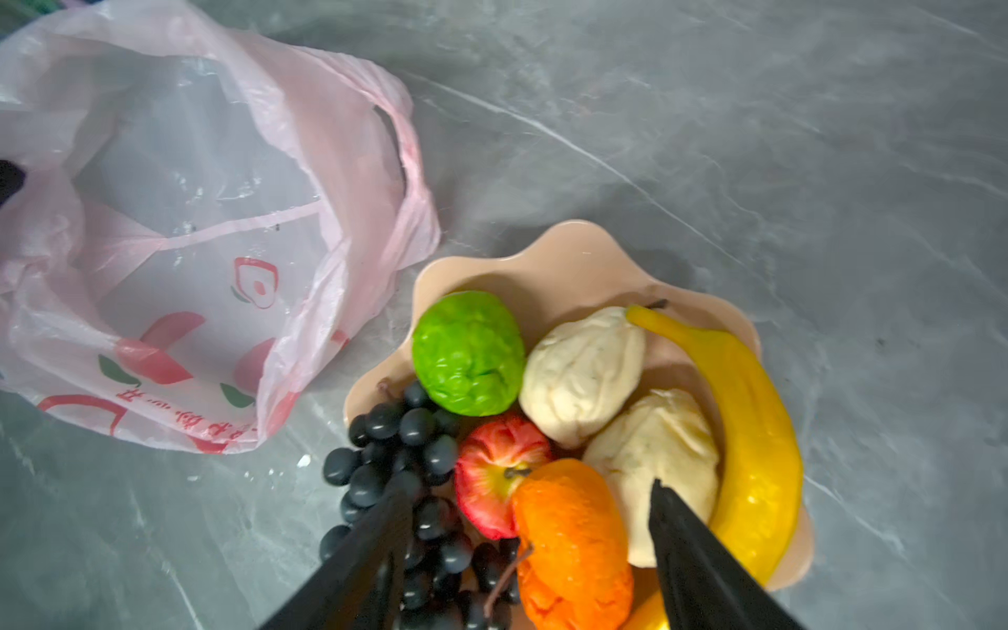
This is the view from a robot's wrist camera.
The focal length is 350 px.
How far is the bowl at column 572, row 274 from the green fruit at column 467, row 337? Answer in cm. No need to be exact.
8
